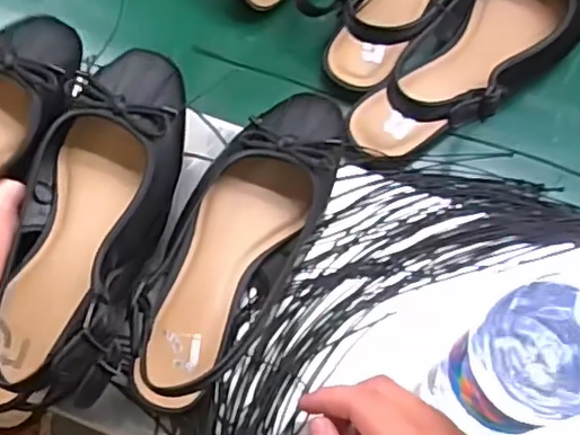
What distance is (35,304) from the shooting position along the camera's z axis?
1.320 ft

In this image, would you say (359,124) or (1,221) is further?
(359,124)

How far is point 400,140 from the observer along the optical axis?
0.534m

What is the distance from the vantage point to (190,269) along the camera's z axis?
1.513 ft

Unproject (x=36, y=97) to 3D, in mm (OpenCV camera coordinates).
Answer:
(-161, -76, 429)

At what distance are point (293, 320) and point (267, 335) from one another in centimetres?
2.1

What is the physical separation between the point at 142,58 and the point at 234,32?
16.4cm

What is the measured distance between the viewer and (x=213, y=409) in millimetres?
430

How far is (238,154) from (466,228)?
6.79 inches

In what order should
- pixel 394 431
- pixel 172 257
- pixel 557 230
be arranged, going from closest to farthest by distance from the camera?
1. pixel 394 431
2. pixel 172 257
3. pixel 557 230

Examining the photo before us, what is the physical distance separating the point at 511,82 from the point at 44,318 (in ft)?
1.266

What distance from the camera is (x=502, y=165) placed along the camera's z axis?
0.551 meters

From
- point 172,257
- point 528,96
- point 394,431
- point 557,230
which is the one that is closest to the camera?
point 394,431

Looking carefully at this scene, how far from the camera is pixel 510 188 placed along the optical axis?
0.539 m

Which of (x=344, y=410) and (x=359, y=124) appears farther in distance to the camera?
(x=359, y=124)

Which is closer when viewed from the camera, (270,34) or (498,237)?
(498,237)

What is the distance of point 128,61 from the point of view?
444 mm

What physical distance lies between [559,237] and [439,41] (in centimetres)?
18.7

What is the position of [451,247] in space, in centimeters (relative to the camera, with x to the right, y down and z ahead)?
(11.5, 2.2, 49.9)

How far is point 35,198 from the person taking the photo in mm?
430

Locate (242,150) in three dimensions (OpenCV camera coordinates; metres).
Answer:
(-0.033, -0.046, 0.473)

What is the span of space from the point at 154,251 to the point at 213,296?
5.1 centimetres

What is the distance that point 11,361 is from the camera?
15.09 inches
